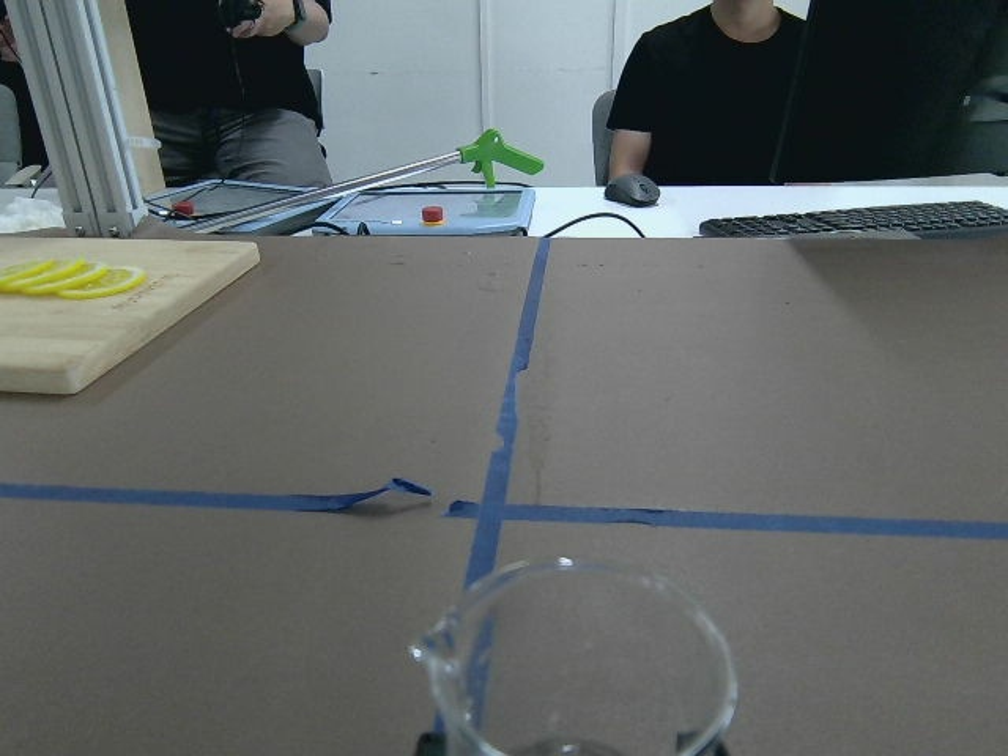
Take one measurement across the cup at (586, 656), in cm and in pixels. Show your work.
Real span: about 9.6 cm
Edges: (413, 656), (730, 656)
Apparent span = 730 - 413 = 317 px
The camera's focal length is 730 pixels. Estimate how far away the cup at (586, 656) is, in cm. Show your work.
Depth = focal length * real span / apparent span = 730 * 9.6 / 317 = 22.1 cm
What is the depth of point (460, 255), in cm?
61.3
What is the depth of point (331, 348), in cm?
44.7
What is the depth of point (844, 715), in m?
0.21
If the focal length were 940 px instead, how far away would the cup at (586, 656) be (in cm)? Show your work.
Depth = focal length * real span / apparent span = 940 * 9.6 / 317 = 28.5 cm
